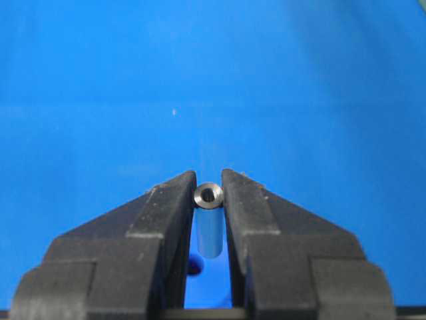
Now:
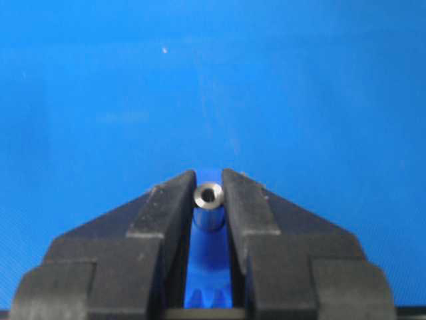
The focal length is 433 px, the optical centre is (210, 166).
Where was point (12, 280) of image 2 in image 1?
hidden
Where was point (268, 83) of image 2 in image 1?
[259, 148]
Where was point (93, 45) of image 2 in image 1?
[116, 105]
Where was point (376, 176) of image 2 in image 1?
hidden
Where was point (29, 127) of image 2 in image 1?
[60, 174]
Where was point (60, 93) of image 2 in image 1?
[87, 147]
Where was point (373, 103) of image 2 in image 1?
[346, 171]
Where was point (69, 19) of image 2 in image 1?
[98, 81]
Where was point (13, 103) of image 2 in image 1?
[48, 153]
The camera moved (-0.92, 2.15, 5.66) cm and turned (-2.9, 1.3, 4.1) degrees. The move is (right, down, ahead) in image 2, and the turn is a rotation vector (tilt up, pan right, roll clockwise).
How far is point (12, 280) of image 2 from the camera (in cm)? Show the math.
Match in image 1: hidden, so can't triangulate
Estimated depth ≈ 20.2 cm
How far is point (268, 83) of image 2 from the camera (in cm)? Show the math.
Match in image 1: (259, 148)
Lens distortion: small
Corrected for the turn = (259, 148) rotated by (2.9, -1.3, -4.1) degrees = (247, 123)
Disparity in y = 123 − 83 = 40 px
Pixels from centre = 123 − 166 = -43 px
Depth = (focal length × move down − pixels from centre × move ahead) / disparity = (433 × 2.15 − (-43) × 5.66) / 40 = (930.95 − (-243.38)) / 40 = 1174.33 / 40 = 29.4 cm
